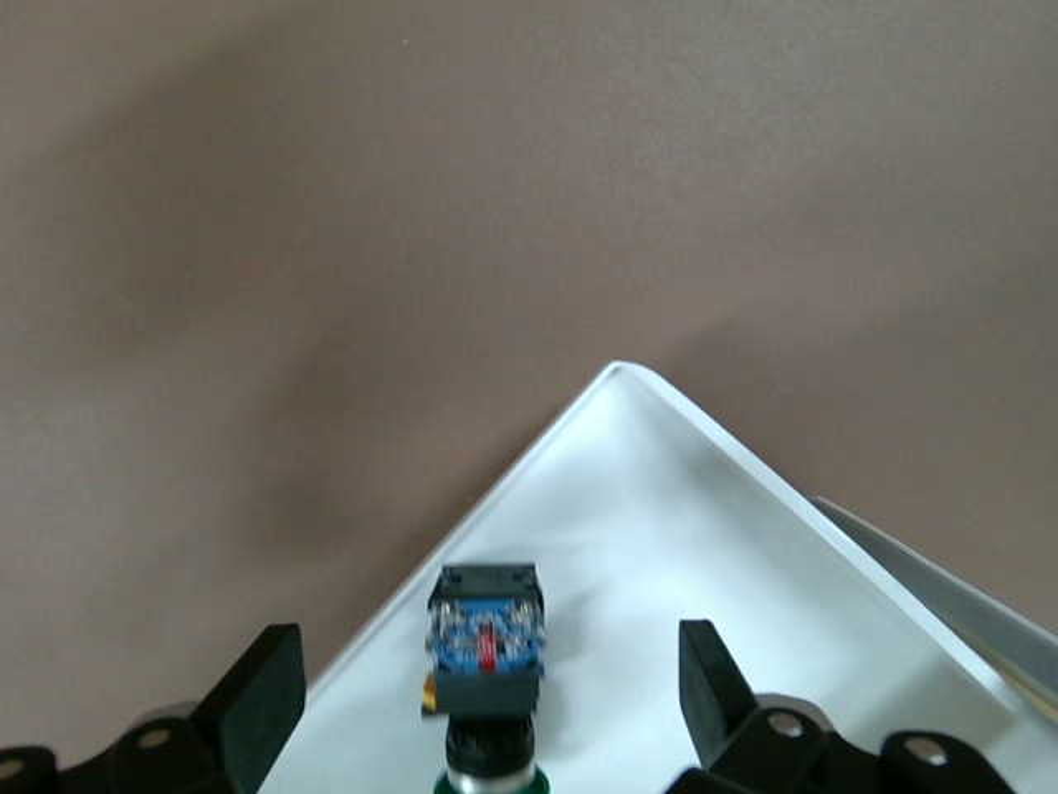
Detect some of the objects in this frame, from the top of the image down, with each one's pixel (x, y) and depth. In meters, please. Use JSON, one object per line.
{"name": "white plastic tray", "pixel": [637, 513], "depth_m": 0.225}
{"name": "blue circuit board device", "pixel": [486, 636], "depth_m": 0.194}

